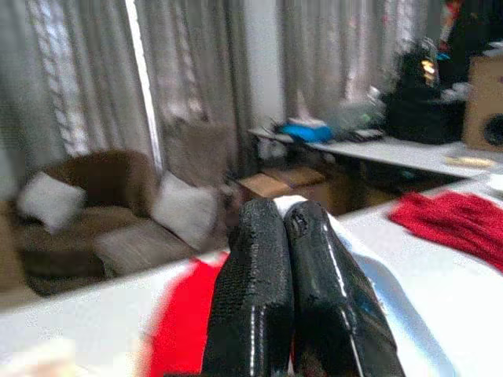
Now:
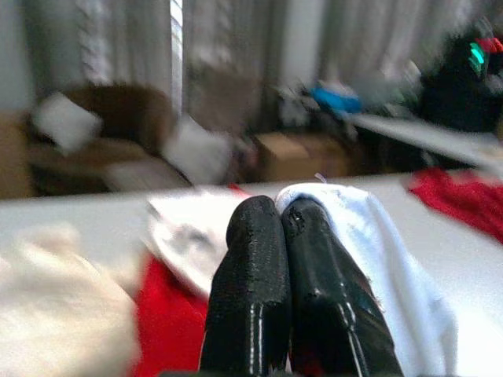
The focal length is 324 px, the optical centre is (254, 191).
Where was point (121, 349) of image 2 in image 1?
out of view
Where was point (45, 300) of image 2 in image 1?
out of view
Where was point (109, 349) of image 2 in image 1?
out of view
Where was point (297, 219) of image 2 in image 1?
on the gripper
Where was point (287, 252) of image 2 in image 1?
on the gripper
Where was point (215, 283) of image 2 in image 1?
on the gripper
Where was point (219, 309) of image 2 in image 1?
on the gripper
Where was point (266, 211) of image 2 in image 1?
on the gripper
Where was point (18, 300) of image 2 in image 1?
out of view
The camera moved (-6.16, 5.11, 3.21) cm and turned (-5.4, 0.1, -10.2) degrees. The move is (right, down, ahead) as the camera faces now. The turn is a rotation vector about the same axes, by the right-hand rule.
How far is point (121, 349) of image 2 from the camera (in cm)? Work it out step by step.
In image 1: out of view, so can't triangulate
Depth ~ 23.1 cm
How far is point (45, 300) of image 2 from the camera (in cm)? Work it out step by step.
In image 1: out of view, so can't triangulate
Depth ~ 25.0 cm
